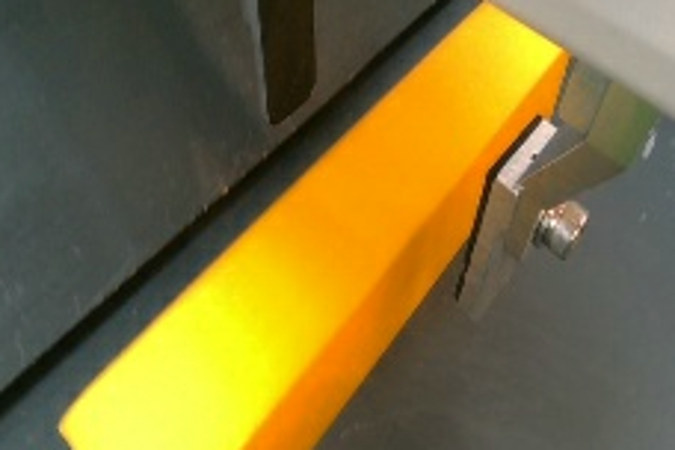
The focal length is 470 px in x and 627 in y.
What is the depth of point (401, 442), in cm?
14.2
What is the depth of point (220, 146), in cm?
17.9
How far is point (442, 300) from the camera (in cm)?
16.6
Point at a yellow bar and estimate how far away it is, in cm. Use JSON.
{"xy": [185, 442], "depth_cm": 10.4}
